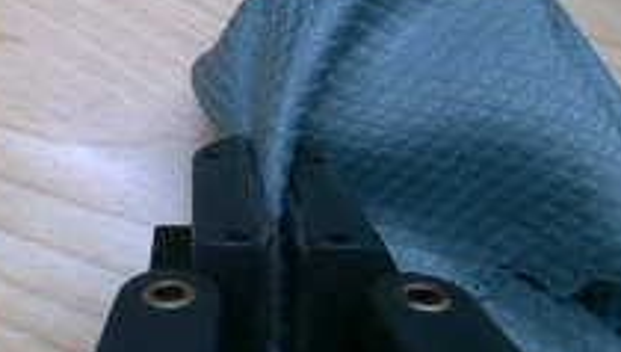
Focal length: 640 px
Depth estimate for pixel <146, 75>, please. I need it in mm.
Roughly 151 millimetres from the viewpoint.
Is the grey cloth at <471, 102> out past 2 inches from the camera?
yes
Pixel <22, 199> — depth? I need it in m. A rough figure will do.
I'd estimate 0.13 metres.
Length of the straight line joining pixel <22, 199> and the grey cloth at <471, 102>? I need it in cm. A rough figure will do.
It comes to 9 centimetres.
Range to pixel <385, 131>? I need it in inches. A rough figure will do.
5 inches from the camera.
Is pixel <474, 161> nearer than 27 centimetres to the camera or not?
yes
